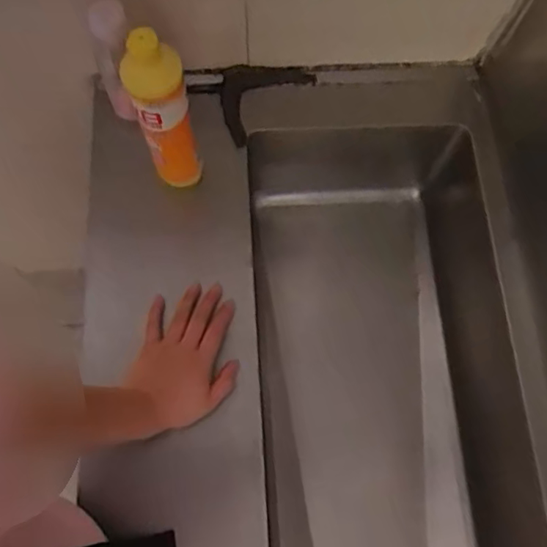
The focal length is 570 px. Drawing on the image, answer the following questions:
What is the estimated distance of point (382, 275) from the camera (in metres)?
1.01

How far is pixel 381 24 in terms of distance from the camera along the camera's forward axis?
0.94 metres

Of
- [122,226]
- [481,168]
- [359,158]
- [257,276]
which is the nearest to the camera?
[481,168]

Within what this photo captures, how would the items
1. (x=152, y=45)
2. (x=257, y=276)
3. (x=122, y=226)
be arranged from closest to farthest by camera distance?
(x=152, y=45) < (x=122, y=226) < (x=257, y=276)

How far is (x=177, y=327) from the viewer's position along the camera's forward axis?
671mm

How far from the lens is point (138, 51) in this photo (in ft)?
1.70

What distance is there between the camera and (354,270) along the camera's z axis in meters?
1.01

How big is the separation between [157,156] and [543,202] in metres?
0.47

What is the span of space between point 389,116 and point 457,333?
39.6cm

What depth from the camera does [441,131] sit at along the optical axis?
0.79 meters

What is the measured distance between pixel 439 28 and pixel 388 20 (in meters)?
0.09

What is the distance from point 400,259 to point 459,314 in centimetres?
13.9

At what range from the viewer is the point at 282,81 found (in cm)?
77.5

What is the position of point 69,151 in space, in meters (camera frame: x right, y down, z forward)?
(-0.309, -0.185, 0.868)

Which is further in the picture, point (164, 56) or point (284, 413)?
point (284, 413)

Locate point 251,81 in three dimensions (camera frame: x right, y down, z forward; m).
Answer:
(-0.029, -0.254, 0.756)

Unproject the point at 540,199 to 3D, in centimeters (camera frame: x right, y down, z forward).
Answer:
(32.9, -9.1, 70.5)

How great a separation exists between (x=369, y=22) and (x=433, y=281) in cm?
43.8

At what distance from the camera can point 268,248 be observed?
1023 millimetres

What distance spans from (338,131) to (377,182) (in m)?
0.16

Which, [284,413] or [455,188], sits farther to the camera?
[284,413]

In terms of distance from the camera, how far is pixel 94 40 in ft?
2.21

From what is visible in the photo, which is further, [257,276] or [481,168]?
[257,276]
